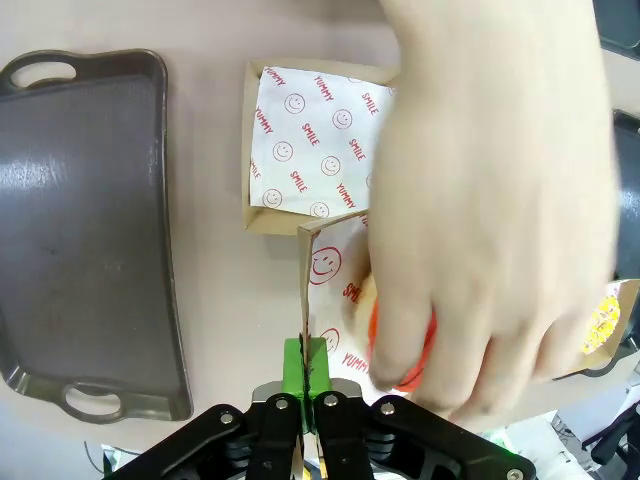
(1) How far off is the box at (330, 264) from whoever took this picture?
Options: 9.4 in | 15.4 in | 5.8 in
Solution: 5.8 in
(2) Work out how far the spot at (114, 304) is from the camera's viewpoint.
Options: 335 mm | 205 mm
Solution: 335 mm
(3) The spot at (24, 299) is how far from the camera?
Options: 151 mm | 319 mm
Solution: 319 mm
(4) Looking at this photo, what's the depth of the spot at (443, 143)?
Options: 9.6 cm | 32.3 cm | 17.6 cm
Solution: 9.6 cm
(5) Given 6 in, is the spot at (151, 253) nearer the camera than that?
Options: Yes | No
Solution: No
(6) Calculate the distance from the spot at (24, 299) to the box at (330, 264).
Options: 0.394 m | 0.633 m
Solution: 0.394 m
